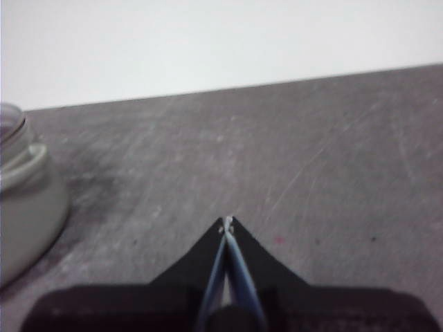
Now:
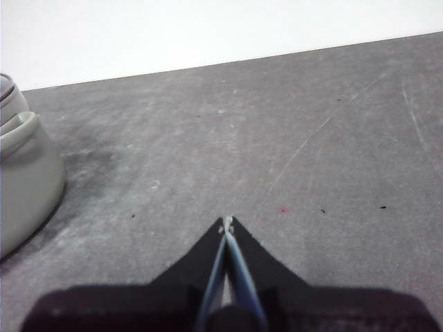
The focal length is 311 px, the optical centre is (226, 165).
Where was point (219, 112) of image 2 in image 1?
[218, 139]
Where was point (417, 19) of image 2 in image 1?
[407, 53]
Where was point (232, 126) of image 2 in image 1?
[230, 153]
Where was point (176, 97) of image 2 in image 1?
[177, 122]
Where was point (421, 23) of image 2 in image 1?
[411, 56]
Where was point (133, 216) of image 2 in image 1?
[135, 242]
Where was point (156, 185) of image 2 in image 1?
[158, 212]
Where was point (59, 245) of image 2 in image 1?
[63, 270]
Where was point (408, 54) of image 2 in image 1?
[398, 87]
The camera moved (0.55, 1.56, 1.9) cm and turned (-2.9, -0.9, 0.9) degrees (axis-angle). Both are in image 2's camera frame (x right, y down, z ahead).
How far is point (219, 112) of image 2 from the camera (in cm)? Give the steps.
Match in image 1: (218, 139)
Lens distortion: small
Corrected for the turn = (218, 139) rotated by (2.9, 0.9, -0.9) degrees = (222, 123)
Parallax in y = 123 − 112 = 11 px
Pixels from centre = 123 − 165 = -42 px
Depth = (focal length × move down − pixels from centre × move ahead) ÷ parallax = (311 × 1.56 − (-42) × 1.9) ÷ 11 = (485.16 − (-79.8)) ÷ 11 = 564.96 ÷ 11 = 51.4 cm
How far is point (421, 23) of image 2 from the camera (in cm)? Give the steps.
Match in image 1: (411, 56)
Lens distortion: small
Corrected for the turn = (411, 56) rotated by (2.9, 0.9, -0.9) degrees = (420, 34)
Parallax in y = 34 − 23 = 11 px
Pixels from centre = 34 − 165 = -131 px
Depth = (focal length × move down − pixels from centre × move ahead) ÷ parallax = (311 × 1.56 − (-131) × 1.9) ÷ 11 = (485.16 − (-248.9)) ÷ 11 = 734.06 ÷ 11 = 66.7 cm
